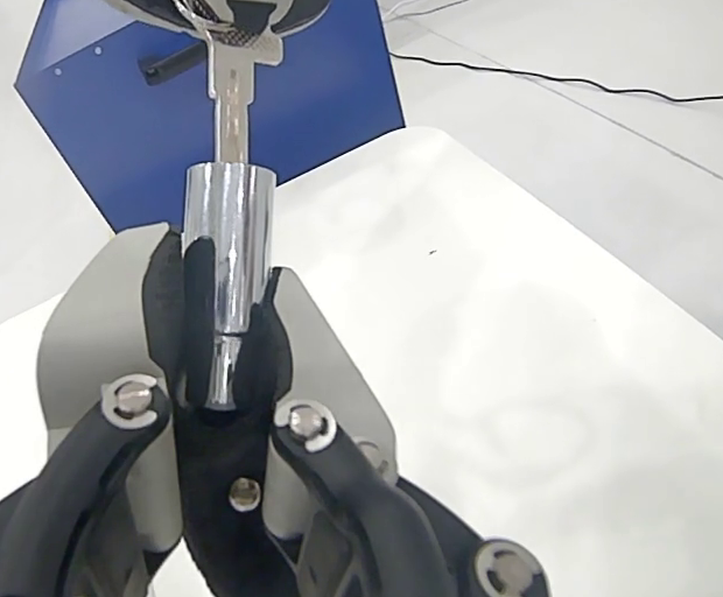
The distance from the camera to the spot at pixel <322, 39> exceeds that to the lock near <232, 266> by 52.2 cm.
The nearer to the camera, of the blue cabinet near <327, 70> and the spot at pixel <402, 299>, is the spot at pixel <402, 299>.
Between the silver key near <232, 107> and the spot at pixel <37, 425>, the one lying at greater depth is the spot at pixel <37, 425>.
From where the picture was taken, the spot at pixel <266, 77> is about 62.8 cm away.
Seen from the camera, the spot at pixel <644, 4> lies at a depth of 191.7 cm.
Between the spot at pixel <595, 436> and the spot at pixel <236, 345>, the nearer to the camera turns out to be the spot at pixel <236, 345>.
From the silver key near <232, 107> to the lock near <232, 266> it is 3.7 cm.
